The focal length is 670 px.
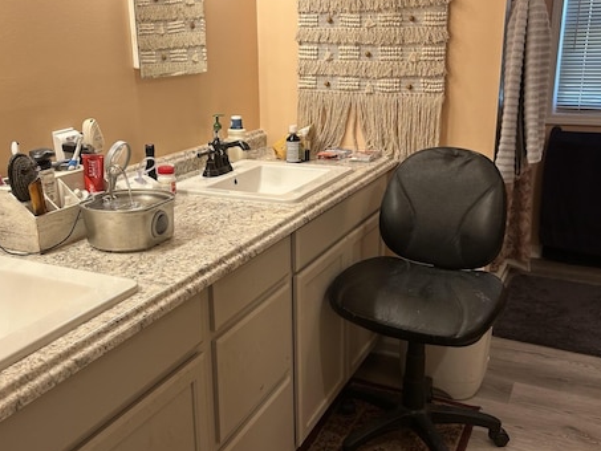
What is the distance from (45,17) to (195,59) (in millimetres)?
728

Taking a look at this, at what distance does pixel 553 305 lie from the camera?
11.8 feet

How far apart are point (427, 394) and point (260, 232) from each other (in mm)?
1124

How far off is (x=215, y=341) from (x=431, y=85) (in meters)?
1.49

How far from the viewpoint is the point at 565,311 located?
3.52 metres

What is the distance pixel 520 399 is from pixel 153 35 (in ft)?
6.42

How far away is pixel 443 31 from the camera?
2.57m

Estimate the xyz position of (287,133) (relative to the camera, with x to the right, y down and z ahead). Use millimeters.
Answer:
(-60, -409, 2971)

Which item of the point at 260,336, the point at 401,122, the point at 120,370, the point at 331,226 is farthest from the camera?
the point at 401,122

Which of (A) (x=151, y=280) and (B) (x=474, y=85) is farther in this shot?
(B) (x=474, y=85)

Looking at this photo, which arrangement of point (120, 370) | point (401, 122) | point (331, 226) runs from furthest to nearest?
point (401, 122) > point (331, 226) > point (120, 370)

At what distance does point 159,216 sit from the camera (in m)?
1.62

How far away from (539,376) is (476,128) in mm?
1088

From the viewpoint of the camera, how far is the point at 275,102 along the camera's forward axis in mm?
2967

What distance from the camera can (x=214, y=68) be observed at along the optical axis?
2.64 meters

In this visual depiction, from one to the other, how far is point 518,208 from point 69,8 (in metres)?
2.84

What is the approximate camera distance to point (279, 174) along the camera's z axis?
2598mm

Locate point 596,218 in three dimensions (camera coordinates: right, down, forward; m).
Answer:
(1.74, -0.04, 4.06)

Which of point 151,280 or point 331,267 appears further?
point 331,267

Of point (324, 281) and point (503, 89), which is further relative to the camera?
point (503, 89)

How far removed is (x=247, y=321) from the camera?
1.75 m

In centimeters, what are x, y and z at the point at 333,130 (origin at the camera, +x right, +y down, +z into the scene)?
(14, -40, 286)

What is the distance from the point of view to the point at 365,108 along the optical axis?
278 cm
